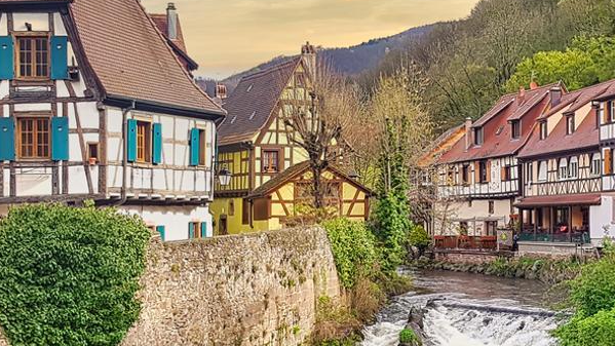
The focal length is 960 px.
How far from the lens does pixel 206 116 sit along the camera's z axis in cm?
3220

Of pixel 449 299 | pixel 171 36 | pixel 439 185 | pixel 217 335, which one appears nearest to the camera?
pixel 217 335

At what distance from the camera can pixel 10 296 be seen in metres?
13.5

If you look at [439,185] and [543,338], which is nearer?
[543,338]

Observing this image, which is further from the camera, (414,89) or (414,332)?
(414,89)

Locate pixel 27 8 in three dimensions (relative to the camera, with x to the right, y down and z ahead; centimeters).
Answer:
(-772, -454, 2765)

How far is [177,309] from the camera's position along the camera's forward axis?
57.8ft

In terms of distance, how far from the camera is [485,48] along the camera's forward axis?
7907cm

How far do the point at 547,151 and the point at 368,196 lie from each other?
1098cm

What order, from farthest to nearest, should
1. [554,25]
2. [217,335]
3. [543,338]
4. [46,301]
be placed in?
[554,25] > [543,338] > [217,335] > [46,301]

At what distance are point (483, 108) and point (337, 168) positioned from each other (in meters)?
33.4

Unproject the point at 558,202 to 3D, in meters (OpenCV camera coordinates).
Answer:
(12.70, 1.50, 47.97)

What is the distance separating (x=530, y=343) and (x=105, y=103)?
44.4ft

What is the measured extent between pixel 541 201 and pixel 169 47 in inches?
954

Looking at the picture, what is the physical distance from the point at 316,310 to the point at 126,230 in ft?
34.4

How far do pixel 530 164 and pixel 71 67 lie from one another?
104ft

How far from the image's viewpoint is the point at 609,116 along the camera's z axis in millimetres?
44377

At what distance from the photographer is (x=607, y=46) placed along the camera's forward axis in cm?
6298

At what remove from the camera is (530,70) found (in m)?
68.5

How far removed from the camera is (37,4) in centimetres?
2753

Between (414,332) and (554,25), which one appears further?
(554,25)

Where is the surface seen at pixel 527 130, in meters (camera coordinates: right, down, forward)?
(12.85, -2.47, 55.57)

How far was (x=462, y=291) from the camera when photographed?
36843mm
